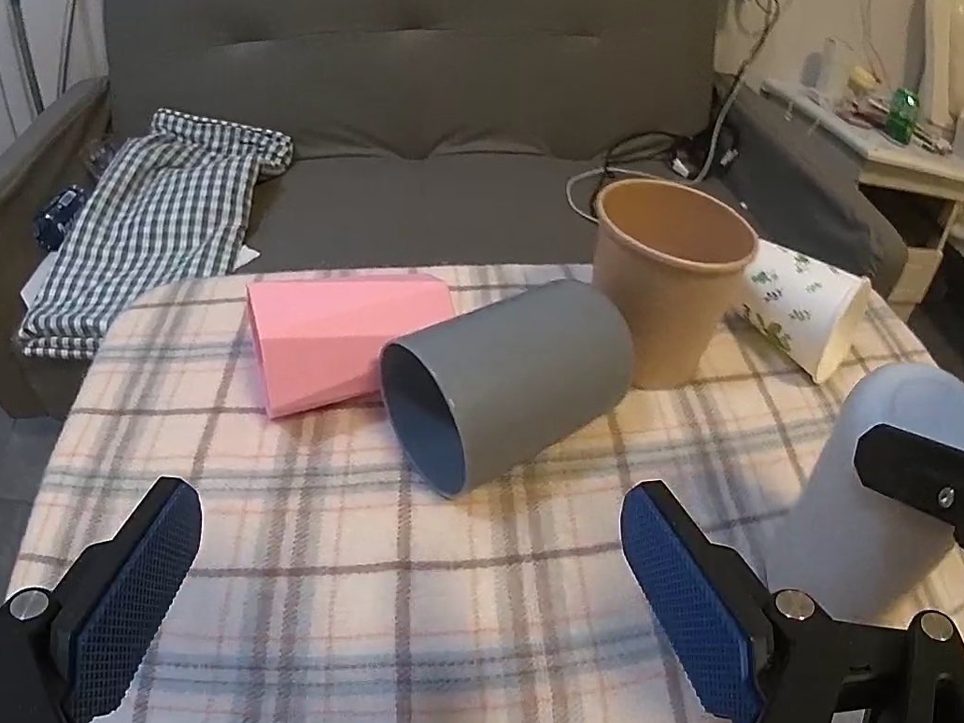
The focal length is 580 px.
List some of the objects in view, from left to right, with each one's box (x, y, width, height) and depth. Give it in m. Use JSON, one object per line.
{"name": "checkered cloth", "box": [18, 108, 274, 252], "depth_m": 0.779}
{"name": "gray cup", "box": [380, 280, 253, 216], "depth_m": 0.211}
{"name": "brown paper cup", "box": [592, 179, 166, 210], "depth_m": 0.240}
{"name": "white floral paper cup", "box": [741, 241, 129, 142], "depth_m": 0.274}

